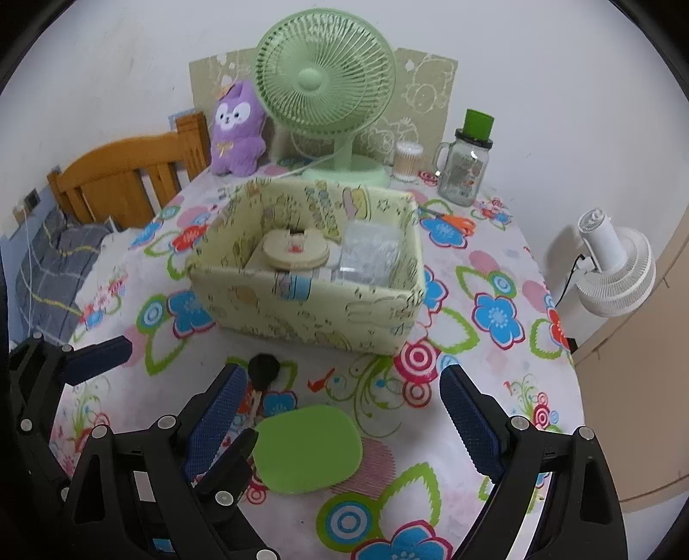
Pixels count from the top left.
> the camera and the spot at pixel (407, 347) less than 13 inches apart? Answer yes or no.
yes
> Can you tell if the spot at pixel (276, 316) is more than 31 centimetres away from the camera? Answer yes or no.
no
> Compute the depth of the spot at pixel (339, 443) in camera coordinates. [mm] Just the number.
196
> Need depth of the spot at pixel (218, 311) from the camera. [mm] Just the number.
233
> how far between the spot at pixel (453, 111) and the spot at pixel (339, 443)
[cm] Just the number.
61.2
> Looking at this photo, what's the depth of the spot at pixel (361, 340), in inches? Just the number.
9.1
